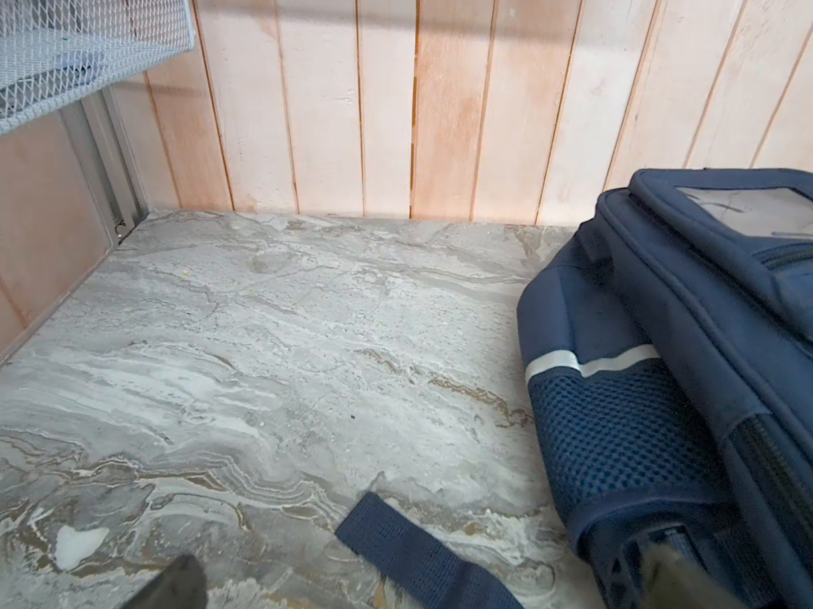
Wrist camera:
> remaining fingertip advance to the bag at <790, 350>? I need it in cm. Roughly is fine.
7
> Straight-line distance, gripper fingertips to the navy strap at <452, 585>? I need it in cm. Roughly is fine.
11
> I'm aiming for the bag at <790, 350>: left or right from here?
right
